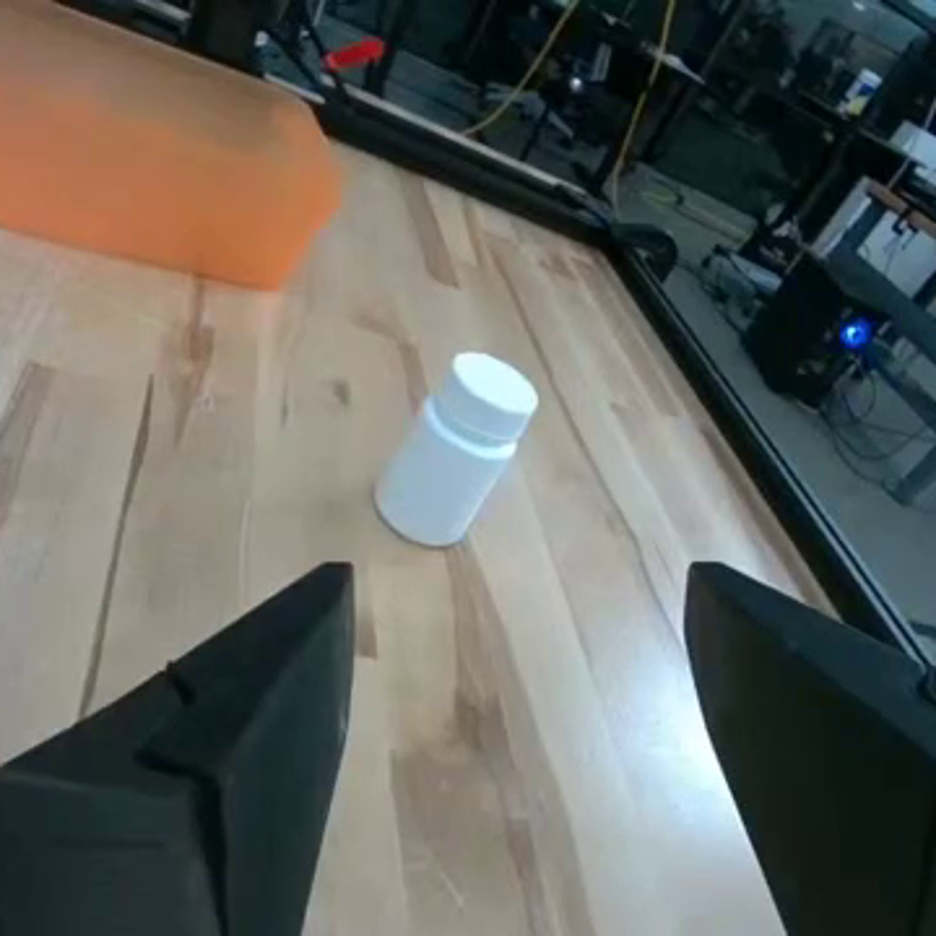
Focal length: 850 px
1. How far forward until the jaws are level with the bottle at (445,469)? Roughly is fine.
roughly 0.20 metres
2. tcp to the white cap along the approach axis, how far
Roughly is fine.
roughly 0.19 metres
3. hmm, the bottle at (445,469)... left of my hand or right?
left
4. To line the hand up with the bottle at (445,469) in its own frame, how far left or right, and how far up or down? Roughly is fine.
0.02 metres left, 0.06 metres down
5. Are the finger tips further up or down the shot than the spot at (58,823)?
up
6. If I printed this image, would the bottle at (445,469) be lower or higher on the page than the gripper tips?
higher
